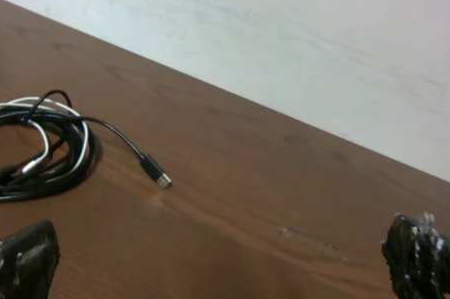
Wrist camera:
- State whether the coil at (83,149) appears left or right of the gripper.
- Left
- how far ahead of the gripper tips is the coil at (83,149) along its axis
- 230 mm
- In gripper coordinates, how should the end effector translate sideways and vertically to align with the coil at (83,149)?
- Left: 143 mm, down: 87 mm
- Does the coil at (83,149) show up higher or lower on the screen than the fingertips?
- Higher
